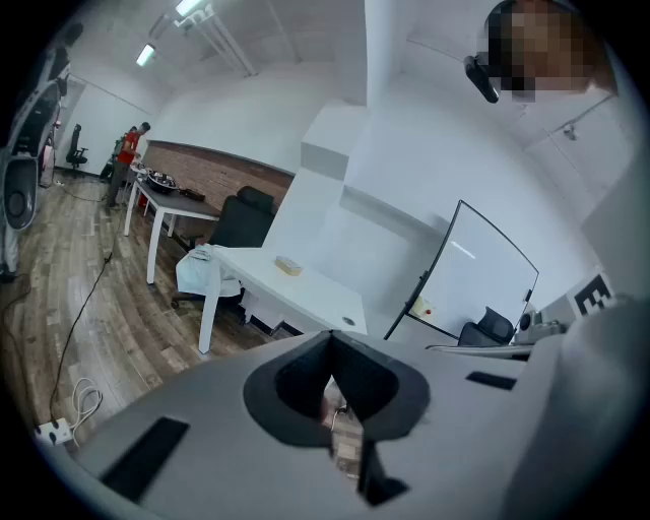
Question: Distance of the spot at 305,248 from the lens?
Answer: 118.1cm

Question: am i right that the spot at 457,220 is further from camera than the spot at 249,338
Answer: No

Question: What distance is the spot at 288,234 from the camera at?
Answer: 119.8cm

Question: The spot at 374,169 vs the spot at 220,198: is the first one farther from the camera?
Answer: No

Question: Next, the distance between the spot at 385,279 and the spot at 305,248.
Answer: 72.6cm

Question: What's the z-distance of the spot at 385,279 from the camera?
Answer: 126.5cm

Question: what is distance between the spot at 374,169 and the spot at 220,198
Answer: 170.4cm

